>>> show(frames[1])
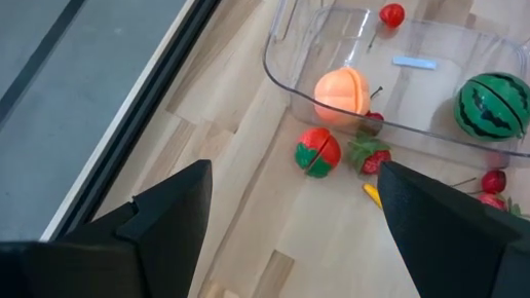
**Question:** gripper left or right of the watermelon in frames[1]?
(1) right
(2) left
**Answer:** (2)

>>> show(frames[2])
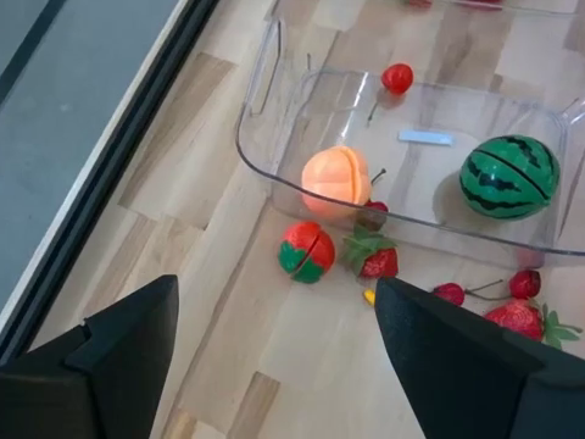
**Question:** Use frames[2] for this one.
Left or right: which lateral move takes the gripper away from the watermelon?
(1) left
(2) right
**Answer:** (1)

